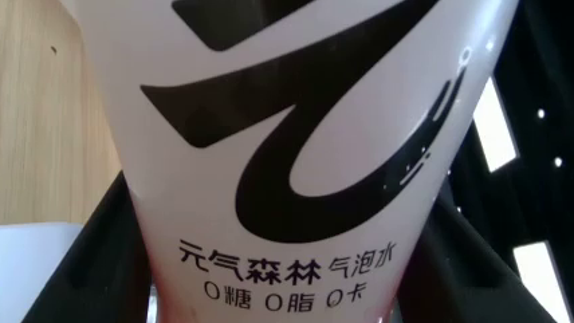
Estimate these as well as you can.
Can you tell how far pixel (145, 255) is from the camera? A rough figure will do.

roughly 9 cm

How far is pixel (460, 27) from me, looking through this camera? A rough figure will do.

roughly 6 cm

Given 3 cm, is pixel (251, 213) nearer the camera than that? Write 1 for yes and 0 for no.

0

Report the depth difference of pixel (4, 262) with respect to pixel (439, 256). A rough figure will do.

roughly 3 cm

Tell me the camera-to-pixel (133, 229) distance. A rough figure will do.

roughly 9 cm

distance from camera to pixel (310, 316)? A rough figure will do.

roughly 8 cm

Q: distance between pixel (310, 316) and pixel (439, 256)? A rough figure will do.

roughly 3 cm

